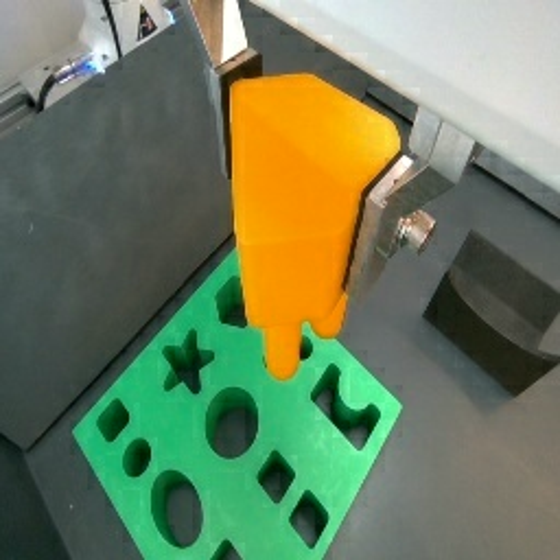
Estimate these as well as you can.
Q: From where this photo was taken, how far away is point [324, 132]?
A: Roughly 4.8 inches from the viewpoint.
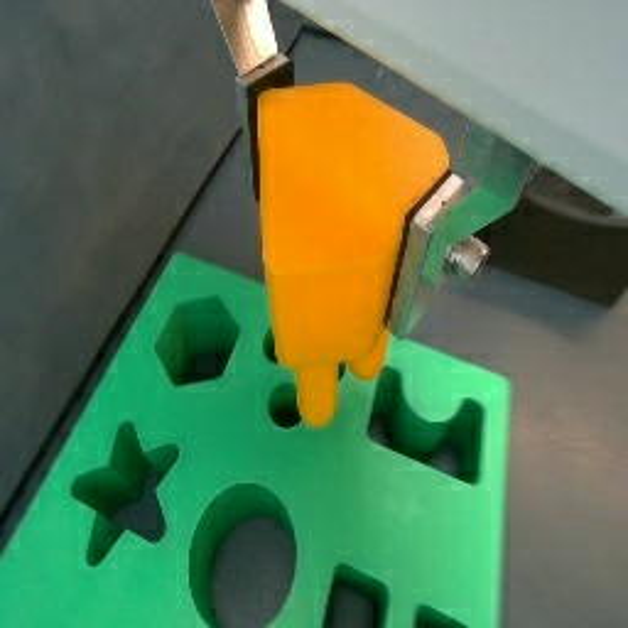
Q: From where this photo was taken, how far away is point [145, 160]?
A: Roughly 13.0 inches from the viewpoint.
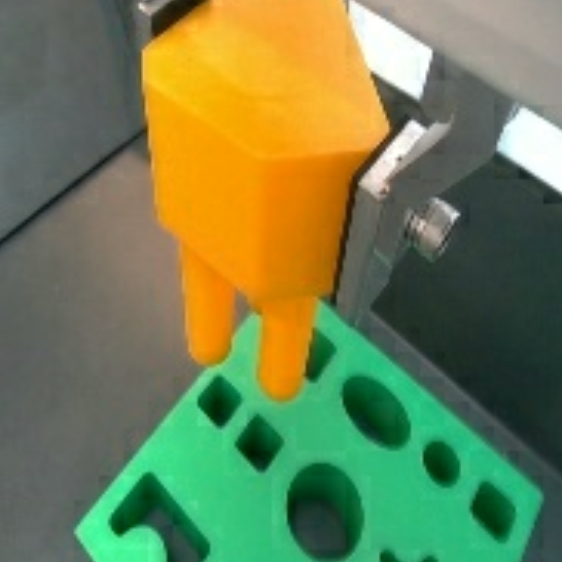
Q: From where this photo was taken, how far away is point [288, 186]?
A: Roughly 4.7 inches from the viewpoint.
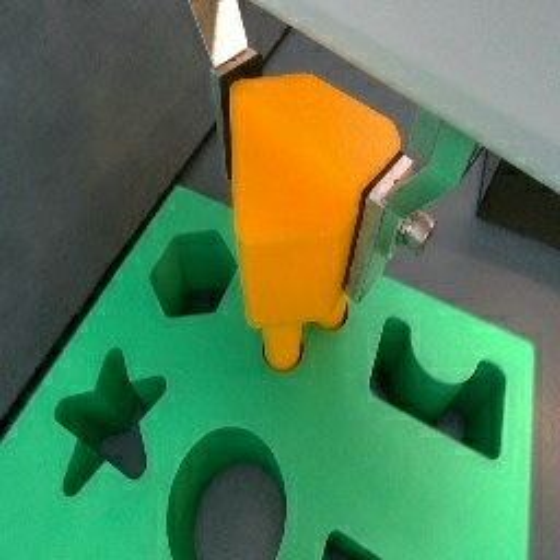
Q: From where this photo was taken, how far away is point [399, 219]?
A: Roughly 4.2 inches from the viewpoint.
